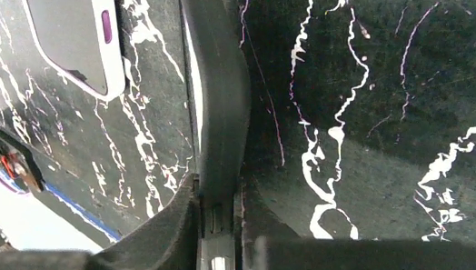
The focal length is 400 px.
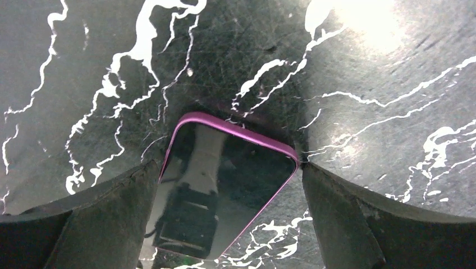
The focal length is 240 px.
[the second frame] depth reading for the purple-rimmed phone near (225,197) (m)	0.161
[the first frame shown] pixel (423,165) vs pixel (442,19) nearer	pixel (442,19)
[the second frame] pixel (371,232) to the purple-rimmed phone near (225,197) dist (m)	0.098
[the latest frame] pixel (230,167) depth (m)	0.144
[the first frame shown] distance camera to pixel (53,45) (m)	0.245
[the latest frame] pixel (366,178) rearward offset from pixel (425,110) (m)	0.032
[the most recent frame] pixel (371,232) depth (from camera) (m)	0.076
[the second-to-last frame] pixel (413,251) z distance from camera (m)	0.034
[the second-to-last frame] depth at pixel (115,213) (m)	0.384
